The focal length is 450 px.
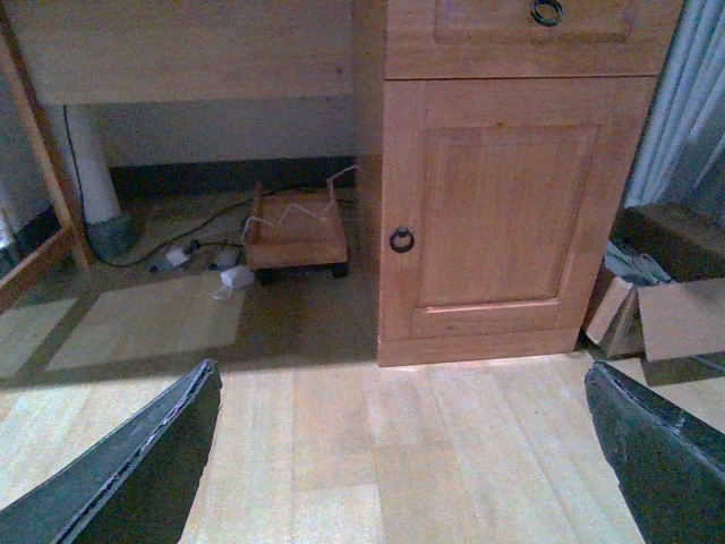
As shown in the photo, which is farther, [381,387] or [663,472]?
[381,387]

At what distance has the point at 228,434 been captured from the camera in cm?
75.9

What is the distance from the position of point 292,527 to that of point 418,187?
533 mm

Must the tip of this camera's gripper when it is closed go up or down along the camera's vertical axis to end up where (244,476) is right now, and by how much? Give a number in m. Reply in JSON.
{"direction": "down", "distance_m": 0.283}

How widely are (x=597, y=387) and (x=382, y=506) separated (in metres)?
0.632

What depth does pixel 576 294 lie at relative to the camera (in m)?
0.834

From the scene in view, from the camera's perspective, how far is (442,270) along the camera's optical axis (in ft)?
2.585

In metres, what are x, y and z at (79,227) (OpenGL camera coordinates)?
(-0.792, 0.141, -1.253)

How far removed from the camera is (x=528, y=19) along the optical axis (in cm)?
61.7

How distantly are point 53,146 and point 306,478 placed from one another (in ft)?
3.535

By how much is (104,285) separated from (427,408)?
0.906 metres

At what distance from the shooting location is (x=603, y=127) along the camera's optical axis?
69.3 centimetres

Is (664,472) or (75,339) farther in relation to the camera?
(75,339)

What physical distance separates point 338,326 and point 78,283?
0.728 m

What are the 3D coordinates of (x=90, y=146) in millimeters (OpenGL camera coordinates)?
(-744, 357, -1220)

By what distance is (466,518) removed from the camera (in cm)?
63.1

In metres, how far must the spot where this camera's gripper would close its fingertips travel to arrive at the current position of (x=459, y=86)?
0.630

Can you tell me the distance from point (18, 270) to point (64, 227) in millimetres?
188

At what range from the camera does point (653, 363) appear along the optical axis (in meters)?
0.803

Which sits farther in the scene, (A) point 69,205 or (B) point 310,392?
(A) point 69,205

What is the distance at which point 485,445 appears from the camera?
0.738 metres

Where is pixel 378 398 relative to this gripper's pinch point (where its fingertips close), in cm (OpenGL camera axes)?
(2.2, -20.0, -73.0)

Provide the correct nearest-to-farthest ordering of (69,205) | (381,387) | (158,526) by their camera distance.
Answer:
1. (158,526)
2. (381,387)
3. (69,205)

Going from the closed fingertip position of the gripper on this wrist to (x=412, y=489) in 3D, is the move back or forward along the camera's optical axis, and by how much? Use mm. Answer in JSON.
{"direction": "forward", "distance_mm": 571}

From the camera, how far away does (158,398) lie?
0.278 ft

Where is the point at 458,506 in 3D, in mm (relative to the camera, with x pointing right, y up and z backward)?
(137, -330, -646)

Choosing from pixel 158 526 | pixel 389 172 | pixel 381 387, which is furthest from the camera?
pixel 381 387
